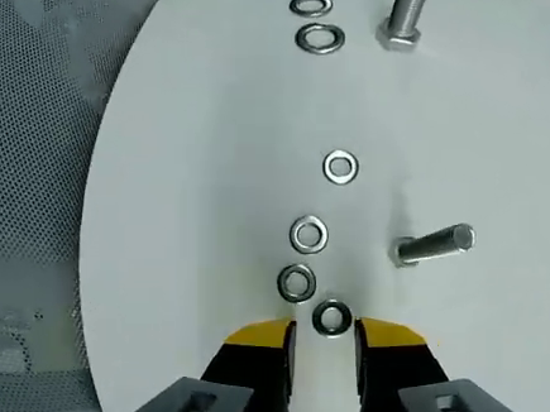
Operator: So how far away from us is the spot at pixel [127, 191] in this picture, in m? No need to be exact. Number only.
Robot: 0.16
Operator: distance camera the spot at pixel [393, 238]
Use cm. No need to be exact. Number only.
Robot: 13
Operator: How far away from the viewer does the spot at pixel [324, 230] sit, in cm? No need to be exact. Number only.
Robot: 13
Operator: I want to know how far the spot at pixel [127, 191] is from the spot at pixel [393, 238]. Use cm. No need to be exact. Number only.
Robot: 17
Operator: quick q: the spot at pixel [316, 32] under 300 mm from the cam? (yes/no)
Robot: yes
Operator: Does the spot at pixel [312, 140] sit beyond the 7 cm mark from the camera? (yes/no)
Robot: yes
